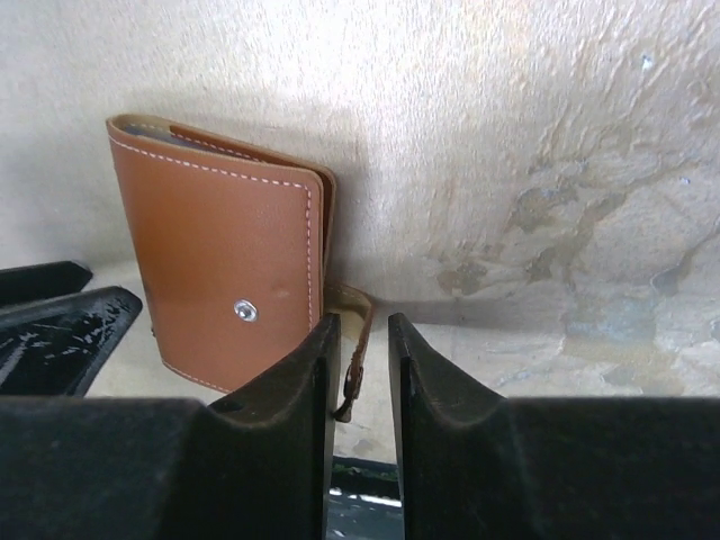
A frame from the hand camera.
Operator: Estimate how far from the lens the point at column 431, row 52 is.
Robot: The depth is 11 cm.
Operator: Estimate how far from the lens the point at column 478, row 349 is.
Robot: The depth is 15 cm.
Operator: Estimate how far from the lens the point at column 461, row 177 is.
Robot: The depth is 12 cm.
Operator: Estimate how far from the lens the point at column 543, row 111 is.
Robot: The depth is 11 cm.
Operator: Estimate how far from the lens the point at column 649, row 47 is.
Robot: The depth is 9 cm.
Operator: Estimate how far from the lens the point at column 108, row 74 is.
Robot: The depth is 14 cm.
